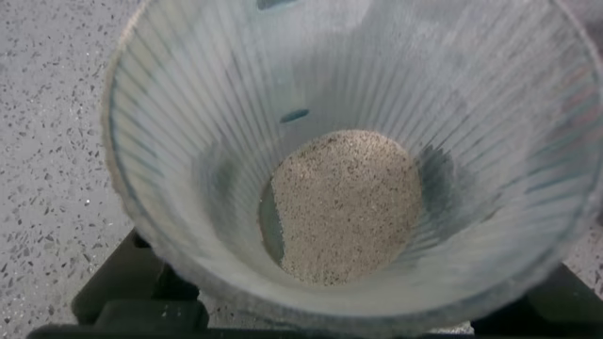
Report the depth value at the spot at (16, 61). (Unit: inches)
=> 7.9 inches
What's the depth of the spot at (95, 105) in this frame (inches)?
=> 7.3 inches
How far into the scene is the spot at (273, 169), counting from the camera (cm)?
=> 15.6 centimeters
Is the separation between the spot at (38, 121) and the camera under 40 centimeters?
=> yes
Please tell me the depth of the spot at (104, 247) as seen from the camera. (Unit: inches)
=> 5.9 inches
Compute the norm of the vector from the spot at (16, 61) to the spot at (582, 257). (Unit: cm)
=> 34.2 centimeters
